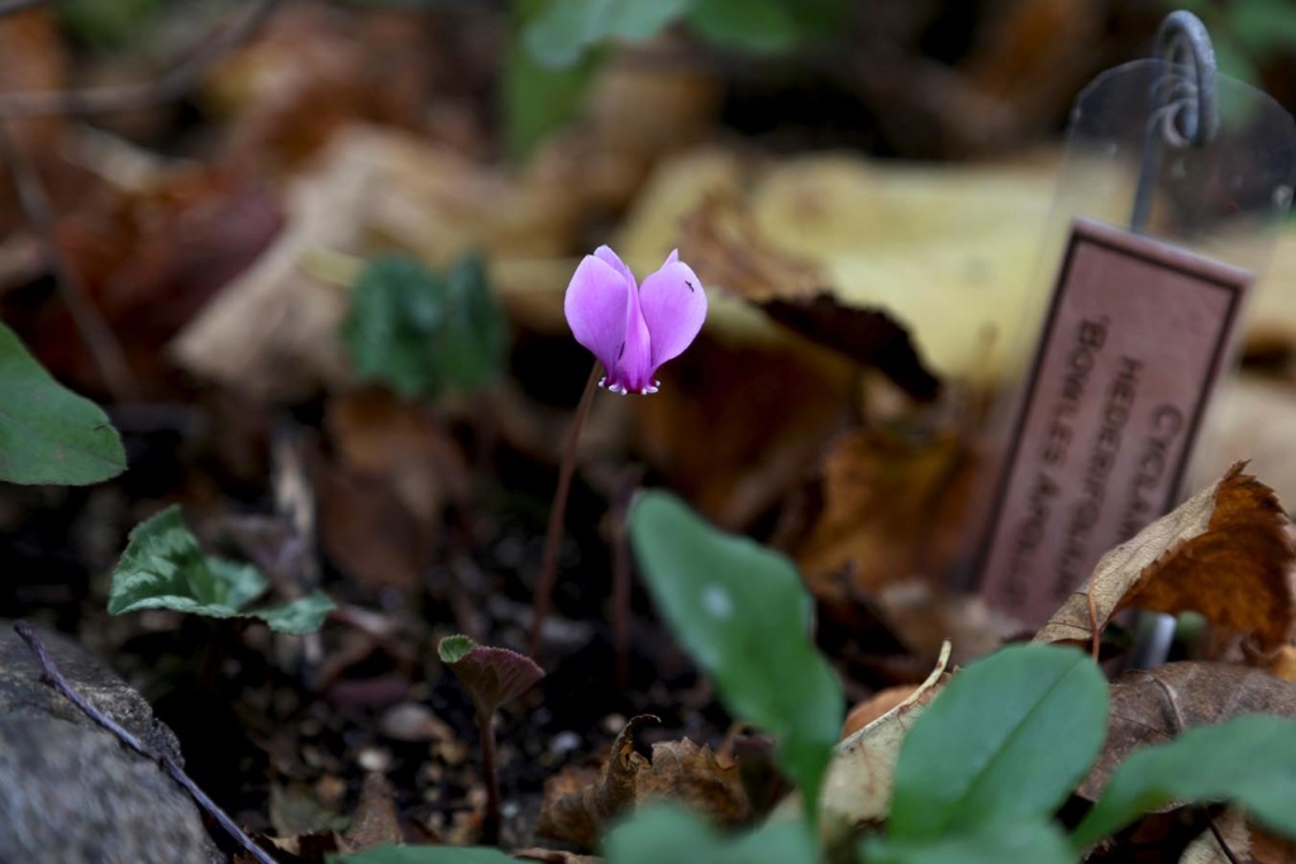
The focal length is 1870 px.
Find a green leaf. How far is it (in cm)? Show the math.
Location: (744, 630)
Endpoints: (648, 492), (827, 764)
Apparent size = sqrt((827 - 648)^2 + (764 - 492)^2) = 326 px
Real size ≈ 4.1 cm
Depth = focal length * real size / apparent size = 1870 * 4.1 / 326 = 23.5 cm
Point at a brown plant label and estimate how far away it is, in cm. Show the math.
Location: (1104, 410)
Endpoints: (1019, 615), (1175, 251)
Apparent size = sqrt((1175 - 1019)^2 + (615 - 251)^2) = 396 px
Real size ≈ 7.3 cm
Depth = focal length * real size / apparent size = 1870 * 7.3 / 396 = 34.5 cm
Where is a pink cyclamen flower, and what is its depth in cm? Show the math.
Location: (634, 316)
Endpoints: (567, 294), (694, 337)
Apparent size = sqrt((694 - 567)^2 + (337 - 294)^2) = 134 px
Real size ≈ 1.9 cm
Depth = focal length * real size / apparent size = 1870 * 1.9 / 134 = 26.5 cm
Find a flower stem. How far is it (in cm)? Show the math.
Location: (558, 514)
Endpoints: (533, 658), (595, 363)
Apparent size = sqrt((595 - 533)^2 + (658 - 363)^2) = 301 px
Real size ≈ 5.1 cm
Depth = focal length * real size / apparent size = 1870 * 5.1 / 301 = 31.7 cm
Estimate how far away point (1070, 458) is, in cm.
35.2
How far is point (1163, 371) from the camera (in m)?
0.341
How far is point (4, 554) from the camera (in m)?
0.356
